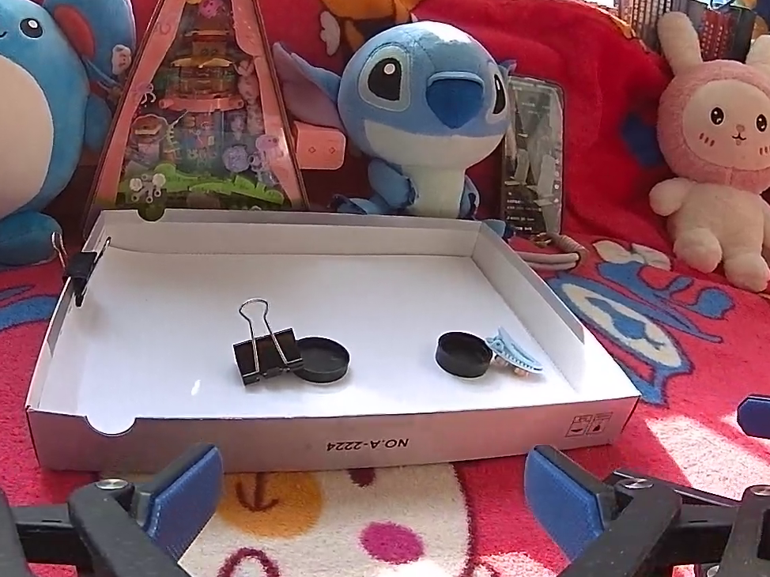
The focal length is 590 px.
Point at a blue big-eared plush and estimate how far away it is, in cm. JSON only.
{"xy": [429, 113], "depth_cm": 43.0}
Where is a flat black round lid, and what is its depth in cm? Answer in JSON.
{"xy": [322, 360], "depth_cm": 32.4}
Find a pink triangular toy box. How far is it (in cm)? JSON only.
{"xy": [208, 89], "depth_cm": 40.4}
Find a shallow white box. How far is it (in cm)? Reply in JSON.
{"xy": [334, 437], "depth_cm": 25.0}
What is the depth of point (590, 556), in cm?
7.3
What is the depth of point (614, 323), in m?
0.435
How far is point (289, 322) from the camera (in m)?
0.366
